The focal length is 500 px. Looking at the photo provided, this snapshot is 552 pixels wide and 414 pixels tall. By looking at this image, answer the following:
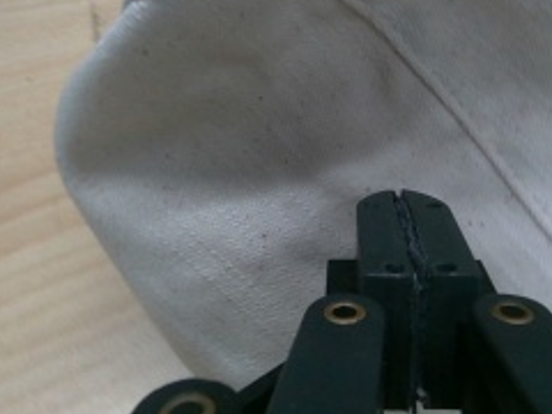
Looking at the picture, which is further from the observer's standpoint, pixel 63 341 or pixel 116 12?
pixel 116 12

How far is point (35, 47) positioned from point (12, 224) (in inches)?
2.90

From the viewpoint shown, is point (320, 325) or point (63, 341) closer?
point (320, 325)

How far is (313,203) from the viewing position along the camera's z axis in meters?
0.129

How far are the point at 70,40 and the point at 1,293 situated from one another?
9.6 cm

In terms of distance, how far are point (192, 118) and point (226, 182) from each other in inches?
0.70

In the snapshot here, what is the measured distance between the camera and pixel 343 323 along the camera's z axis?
7.1 centimetres

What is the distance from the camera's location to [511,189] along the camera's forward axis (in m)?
0.140

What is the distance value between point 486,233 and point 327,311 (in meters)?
0.086

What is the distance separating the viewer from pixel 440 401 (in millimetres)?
78

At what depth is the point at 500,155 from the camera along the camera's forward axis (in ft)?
0.448

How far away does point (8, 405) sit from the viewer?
13.3 centimetres

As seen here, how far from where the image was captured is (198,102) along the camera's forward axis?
12.4 centimetres

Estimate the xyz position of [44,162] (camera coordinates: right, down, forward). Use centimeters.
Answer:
(-7.2, -1.4, 16.8)

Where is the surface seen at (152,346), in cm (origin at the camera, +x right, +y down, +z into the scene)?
(-3.0, 3.5, 13.1)

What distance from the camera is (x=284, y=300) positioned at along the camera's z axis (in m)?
0.120

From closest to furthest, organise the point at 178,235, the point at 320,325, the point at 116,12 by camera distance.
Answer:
the point at 320,325, the point at 178,235, the point at 116,12

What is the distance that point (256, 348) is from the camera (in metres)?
0.119

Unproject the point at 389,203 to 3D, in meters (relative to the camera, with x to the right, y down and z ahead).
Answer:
(0.025, -0.001, 0.107)

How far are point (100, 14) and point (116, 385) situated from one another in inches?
5.43

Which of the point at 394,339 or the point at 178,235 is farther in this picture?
the point at 178,235

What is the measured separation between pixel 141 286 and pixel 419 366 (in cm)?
6.8

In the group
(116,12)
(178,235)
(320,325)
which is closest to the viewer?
(320,325)
